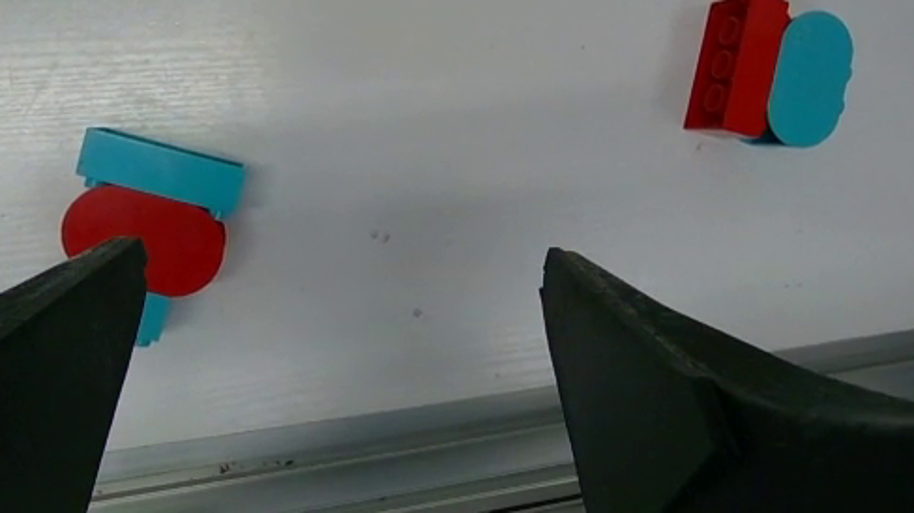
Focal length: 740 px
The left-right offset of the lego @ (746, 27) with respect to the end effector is 17.3 centimeters to the right.
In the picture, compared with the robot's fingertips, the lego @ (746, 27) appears higher.
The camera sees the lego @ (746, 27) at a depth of 32.7 centimeters.
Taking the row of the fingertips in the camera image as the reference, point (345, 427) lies below it.
